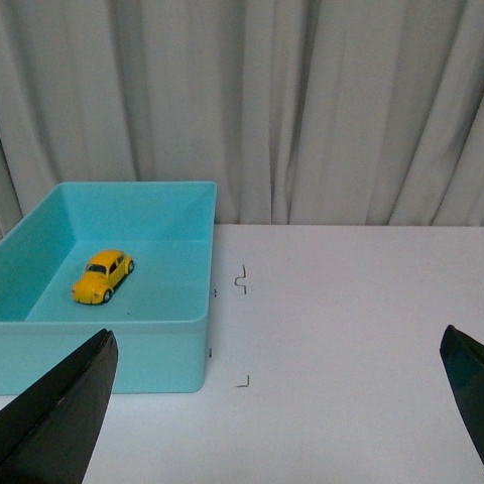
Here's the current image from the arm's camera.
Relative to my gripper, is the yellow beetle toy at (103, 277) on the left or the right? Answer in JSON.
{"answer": "left"}
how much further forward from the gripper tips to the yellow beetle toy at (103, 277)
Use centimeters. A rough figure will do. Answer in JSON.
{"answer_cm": 34}
